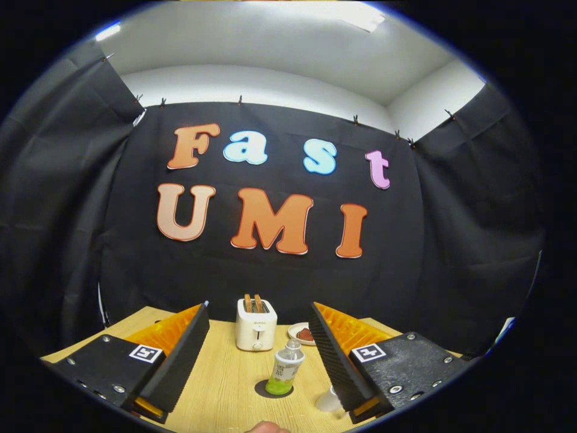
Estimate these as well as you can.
does the camera sit more than 30 centimetres from the small shallow plate @ (299, 332) yep
Please compare the toaster @ (256, 325) and pixel (338, 108) and say which is nearer to the camera. the toaster @ (256, 325)
how far away is pixel (243, 261) from the camera in this shot
A rough figure will do. Say it as you would aloud. seventy-eight centimetres
